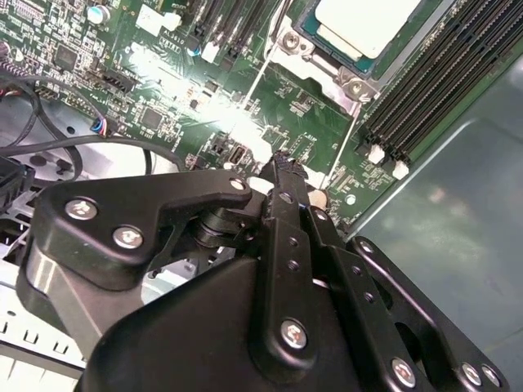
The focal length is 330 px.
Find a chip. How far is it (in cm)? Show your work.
Pixel: (66, 57)
Edge pixels: (60, 68), (70, 49)
Size in the image = √((70 − 60)² + (68 − 49)²) = 21 px
True size ≈ 1.3 cm
Depth = focal length × true size / size in the image = 330 × 1.3 / 21 = 20.4 cm
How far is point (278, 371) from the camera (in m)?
0.058
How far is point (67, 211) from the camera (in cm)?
6.6
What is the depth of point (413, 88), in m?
0.192
